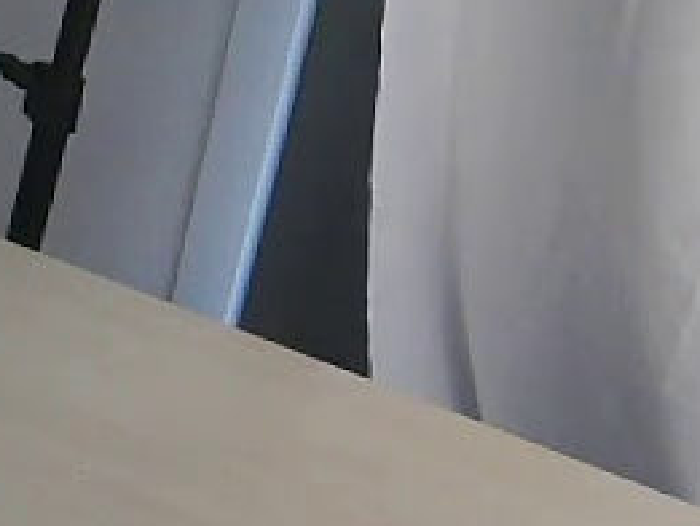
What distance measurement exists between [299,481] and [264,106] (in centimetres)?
44.2

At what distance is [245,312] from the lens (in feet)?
3.457

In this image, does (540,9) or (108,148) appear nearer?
(540,9)

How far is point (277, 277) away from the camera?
104.1cm

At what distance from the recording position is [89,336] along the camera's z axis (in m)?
0.704

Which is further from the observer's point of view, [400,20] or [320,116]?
[320,116]

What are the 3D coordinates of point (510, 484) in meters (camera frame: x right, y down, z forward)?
(0.081, 0.112, 0.661)

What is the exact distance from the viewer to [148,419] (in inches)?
25.02

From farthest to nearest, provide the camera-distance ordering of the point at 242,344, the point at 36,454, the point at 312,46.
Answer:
1. the point at 312,46
2. the point at 242,344
3. the point at 36,454

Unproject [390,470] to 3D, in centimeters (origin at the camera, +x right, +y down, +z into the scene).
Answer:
(1.9, 10.2, 64.5)

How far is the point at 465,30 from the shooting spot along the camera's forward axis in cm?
81.9

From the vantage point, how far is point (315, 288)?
3.385 feet

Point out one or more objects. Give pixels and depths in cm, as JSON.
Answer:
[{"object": "dark stand", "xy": [79, 25], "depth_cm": 88.0}]

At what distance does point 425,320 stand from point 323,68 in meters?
0.213

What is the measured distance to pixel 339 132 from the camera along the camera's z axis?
0.990 m

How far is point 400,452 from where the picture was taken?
0.666m

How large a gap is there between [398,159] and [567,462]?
24.1cm

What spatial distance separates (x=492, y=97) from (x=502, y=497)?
0.920 feet
